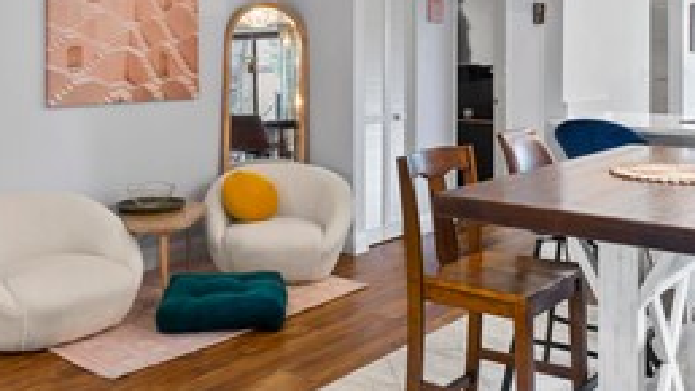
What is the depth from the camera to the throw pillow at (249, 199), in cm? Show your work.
Edges: (220, 196), (279, 196)
Physical size parallel to the image plane ~ 33.5 cm
Size in the image = 279 - 220 = 59 px
Focal length ~ 830 px
Distance from the camera = focal length * physical size / size in the image = 830 * 33.5 / 59 = 471.3 cm
